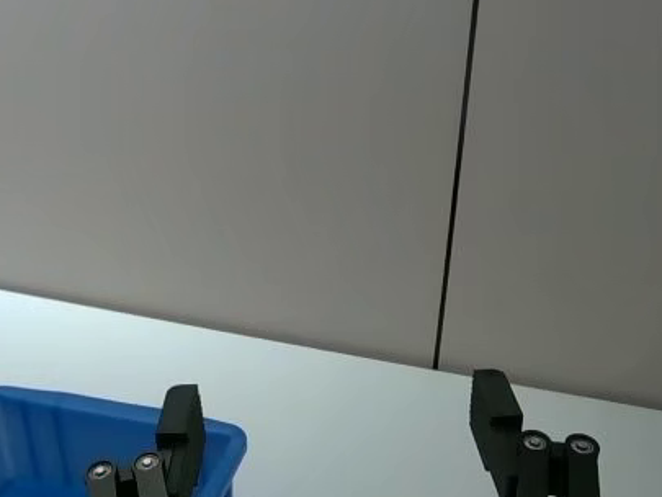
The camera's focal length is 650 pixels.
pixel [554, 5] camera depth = 0.45 m
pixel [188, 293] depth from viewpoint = 0.64 m
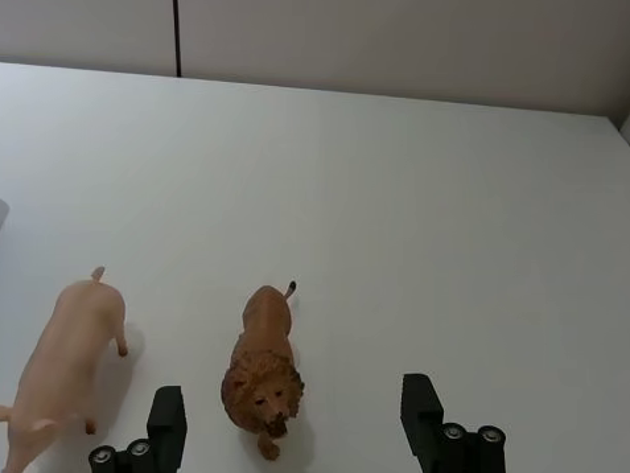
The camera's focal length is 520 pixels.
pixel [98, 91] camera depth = 0.46 m
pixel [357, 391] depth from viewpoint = 0.28 m
